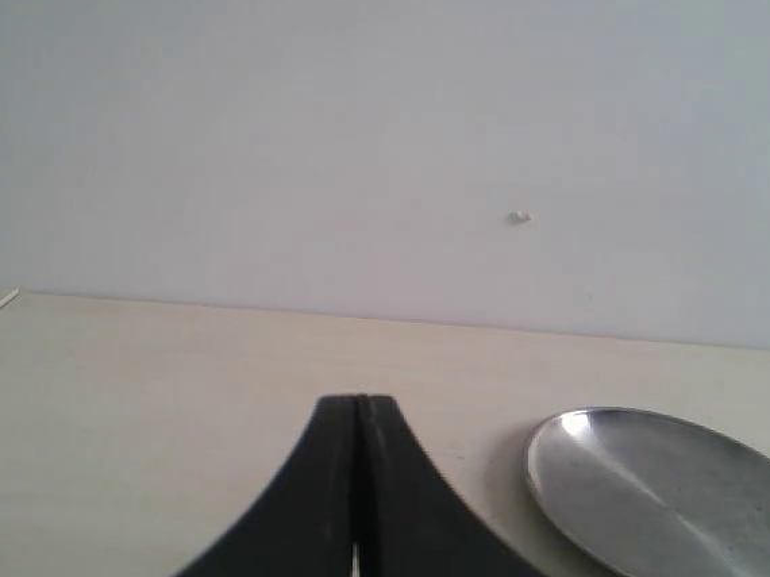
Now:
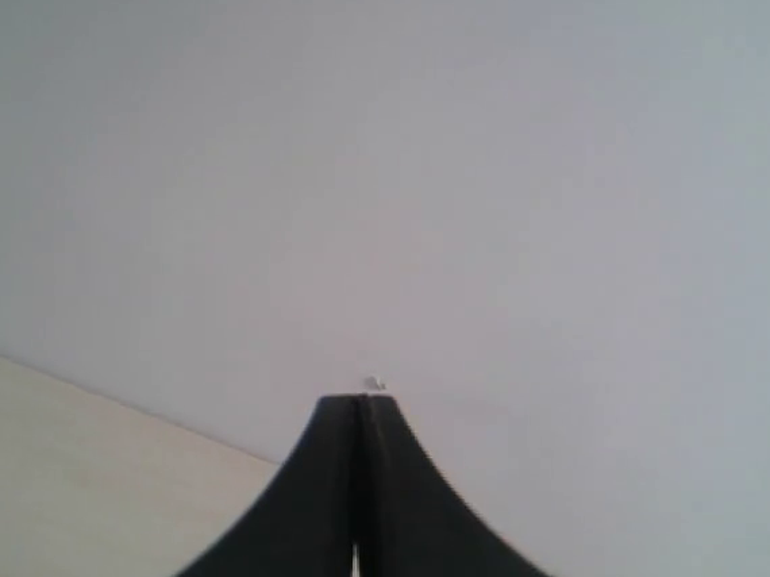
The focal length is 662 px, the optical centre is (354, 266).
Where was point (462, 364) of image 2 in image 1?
[605, 167]
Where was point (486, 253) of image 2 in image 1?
[596, 36]
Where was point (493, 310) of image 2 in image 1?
[623, 96]
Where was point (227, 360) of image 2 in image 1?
[363, 243]
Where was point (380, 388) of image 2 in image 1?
[523, 222]
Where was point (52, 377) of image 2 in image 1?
[217, 309]
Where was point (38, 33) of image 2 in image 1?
out of view
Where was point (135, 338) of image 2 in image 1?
[274, 251]
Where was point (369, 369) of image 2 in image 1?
[506, 206]
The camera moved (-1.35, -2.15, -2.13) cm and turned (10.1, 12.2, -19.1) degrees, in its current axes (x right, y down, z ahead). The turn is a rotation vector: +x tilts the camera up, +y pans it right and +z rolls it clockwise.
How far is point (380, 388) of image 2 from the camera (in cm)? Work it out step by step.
Match in image 1: (523, 222)
Lens distortion: small
Corrected for the turn = (523, 222) rotated by (-10.1, -12.2, 19.1) degrees = (367, 371)
Disparity in y = 371 - 388 = -17 px
Pixels from centre = 371 - 266 = 105 px
Depth = (focal length * move down - pixels from centre * move ahead) / disparity = (662 * (-2.15) - 105 * (-2.13)) / (-17) = (-1423.3 - (-223.65)) / (-17) = -1199.65 / (-17) = 70.6 cm
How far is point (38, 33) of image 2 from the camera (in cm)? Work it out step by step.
Match in image 1: out of view, so can't triangulate
Estimated depth: about 58.8 cm
